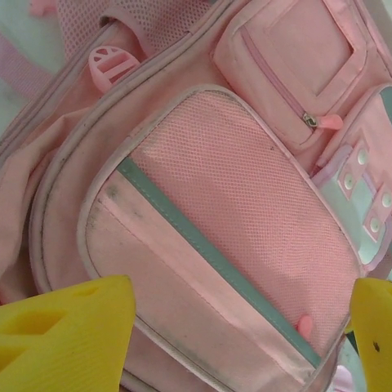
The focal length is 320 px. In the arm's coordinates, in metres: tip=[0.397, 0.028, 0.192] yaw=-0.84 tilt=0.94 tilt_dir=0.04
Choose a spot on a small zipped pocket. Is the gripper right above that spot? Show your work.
Small zipped pocket: at (299, 57)
Going straight down, the gripper lands at: (122, 271)
Gap right in the image ≈ 0.132 m
Gap up in the image ≈ 0.169 m
Image right, in the arm's axes = (cos(yaw), sin(yaw)) = (cos(-0.84), sin(-0.84)) = (0.667, -0.745)
Image up, in the arm's axes = (-sin(yaw), cos(yaw)) = (0.745, 0.667)
Move = gap right × image right + gap up × image up = 0.132 × (0.667, -0.745) + 0.169 × (0.745, 0.667) = (0.214, 0.014) m
New position = tip + move = (0.397, 0.028) + (0.214, 0.014) = (0.611, 0.042) m
Distance to move = √(0.214² + 0.014²) = 0.214 m
Lined up (within 0.02 m)? 0.214 ≥ 0.02, so no
